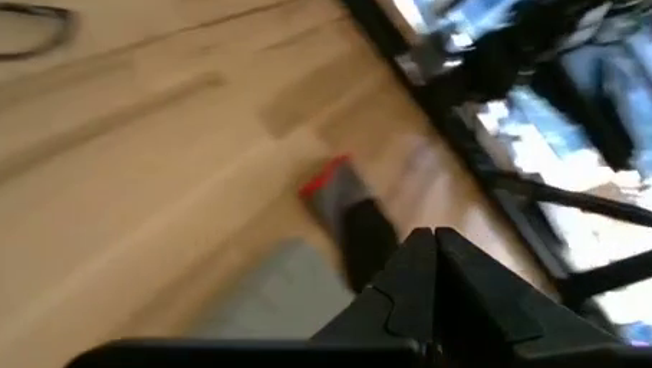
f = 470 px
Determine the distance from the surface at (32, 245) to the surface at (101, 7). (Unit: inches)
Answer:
Straight line: 7.9 in.
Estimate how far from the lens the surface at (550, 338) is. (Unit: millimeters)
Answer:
I'd say 55 mm.
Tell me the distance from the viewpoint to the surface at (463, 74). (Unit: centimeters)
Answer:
I'd say 62.0 cm.
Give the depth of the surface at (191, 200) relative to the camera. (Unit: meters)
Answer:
It's roughly 0.361 m from the lens.
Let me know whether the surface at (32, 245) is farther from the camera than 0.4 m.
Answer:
no
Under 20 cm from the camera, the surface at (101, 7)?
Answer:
no
